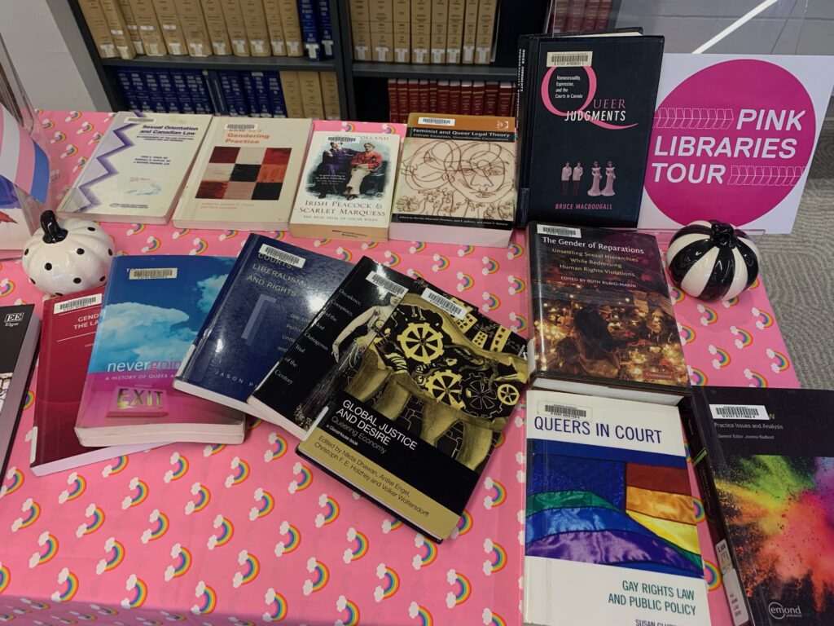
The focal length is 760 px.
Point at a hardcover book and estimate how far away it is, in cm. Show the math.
Position in the image: (420, 408)
Edge pixels: (373, 498), (476, 308)
Size in the image = √((476 − 373)² + (498 − 308)²) = 216 px
Real size ≈ 21.2 cm
Depth = focal length × real size ÷ size in the image = 760 × 21.2 ÷ 216 = 74.6 cm
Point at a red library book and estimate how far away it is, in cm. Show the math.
Position in the image: (66, 385)
Edge pixels: (63, 471), (69, 296)
Size in the image = √((69 − 63)² + (471 − 296)²) = 175 px
Real size ≈ 18.0 cm
Depth = focal length × real size ÷ size in the image = 760 × 18.0 ÷ 175 = 78.2 cm
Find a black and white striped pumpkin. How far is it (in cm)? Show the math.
Position in the image: (713, 259)
Edge pixels: (666, 252), (758, 268)
Size in the image = √((758 − 666)² + (268 − 252)²) = 93 px
Real size ≈ 10.2 cm
Depth = focal length × real size ÷ size in the image = 760 × 10.2 ÷ 93 = 83.4 cm
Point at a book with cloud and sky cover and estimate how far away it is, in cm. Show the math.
Position in the image: (152, 355)
Edge pixels: (141, 443), (166, 255)
Size in the image = √((166 − 141)² + (443 − 255)²) = 190 px
Real size ≈ 19.1 cm
Depth = focal length × real size ÷ size in the image = 760 × 19.1 ÷ 190 = 76.4 cm
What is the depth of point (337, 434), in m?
0.722
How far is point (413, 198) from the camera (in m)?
0.913
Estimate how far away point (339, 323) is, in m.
0.785
